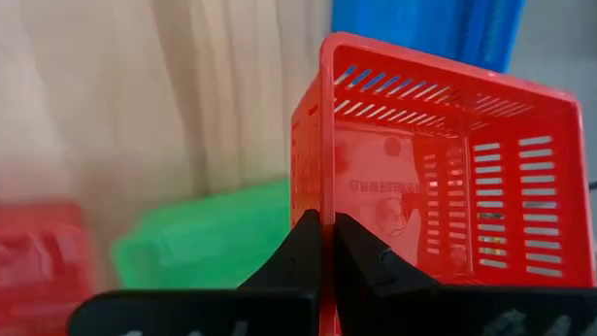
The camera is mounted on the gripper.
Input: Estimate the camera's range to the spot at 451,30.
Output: 0.300 m.
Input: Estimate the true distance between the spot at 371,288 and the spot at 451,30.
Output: 0.313 m.
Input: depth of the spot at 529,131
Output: 0.167 m.
